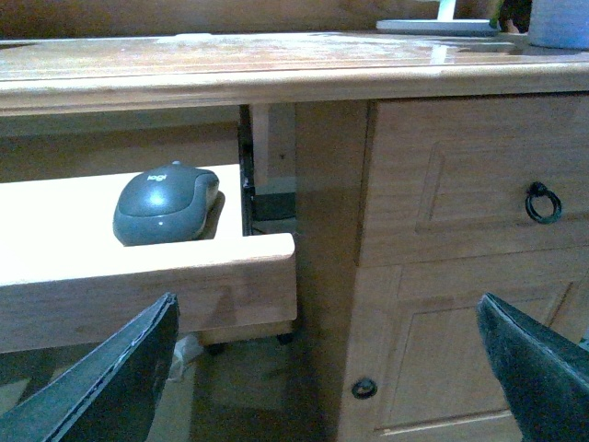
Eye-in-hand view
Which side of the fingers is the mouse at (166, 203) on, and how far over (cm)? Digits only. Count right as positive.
-8.2
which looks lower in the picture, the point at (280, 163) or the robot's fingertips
The robot's fingertips.
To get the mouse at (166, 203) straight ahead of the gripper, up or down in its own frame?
down
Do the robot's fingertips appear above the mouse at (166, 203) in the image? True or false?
False.
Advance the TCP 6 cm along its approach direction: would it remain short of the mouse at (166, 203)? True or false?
True.
